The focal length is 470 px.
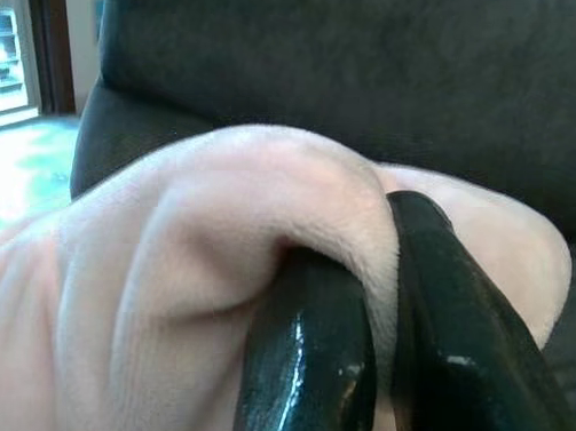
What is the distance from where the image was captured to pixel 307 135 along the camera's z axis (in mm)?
78

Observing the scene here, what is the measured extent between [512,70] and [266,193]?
40.0cm

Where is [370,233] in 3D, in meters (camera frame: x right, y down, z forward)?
(0.012, 0.003, 0.066)

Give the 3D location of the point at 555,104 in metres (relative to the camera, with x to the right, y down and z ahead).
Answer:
(0.227, -0.094, 0.389)

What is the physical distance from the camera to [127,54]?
537 millimetres

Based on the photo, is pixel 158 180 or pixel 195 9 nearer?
pixel 158 180

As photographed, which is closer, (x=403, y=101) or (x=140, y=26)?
(x=403, y=101)

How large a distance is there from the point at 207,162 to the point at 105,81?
22.64 inches

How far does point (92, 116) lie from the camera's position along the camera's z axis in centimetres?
58.9

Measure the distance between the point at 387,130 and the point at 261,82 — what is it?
0.137 meters

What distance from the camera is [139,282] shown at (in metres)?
0.071

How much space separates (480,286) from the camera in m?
0.062

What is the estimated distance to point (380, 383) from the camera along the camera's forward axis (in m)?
0.067

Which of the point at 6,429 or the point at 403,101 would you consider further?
the point at 403,101

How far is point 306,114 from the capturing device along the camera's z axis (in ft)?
1.530

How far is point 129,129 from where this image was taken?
55.5 cm

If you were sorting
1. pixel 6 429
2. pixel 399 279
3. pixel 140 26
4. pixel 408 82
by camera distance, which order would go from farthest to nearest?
pixel 140 26, pixel 408 82, pixel 6 429, pixel 399 279

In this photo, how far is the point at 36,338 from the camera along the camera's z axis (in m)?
0.094

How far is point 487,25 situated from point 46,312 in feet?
1.372

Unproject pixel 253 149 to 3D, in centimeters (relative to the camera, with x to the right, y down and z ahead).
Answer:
(-0.5, -1.1, 7.4)

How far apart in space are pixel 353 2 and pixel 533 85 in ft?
0.574

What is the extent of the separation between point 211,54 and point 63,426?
1.483 ft

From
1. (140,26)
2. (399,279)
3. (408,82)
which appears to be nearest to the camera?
(399,279)
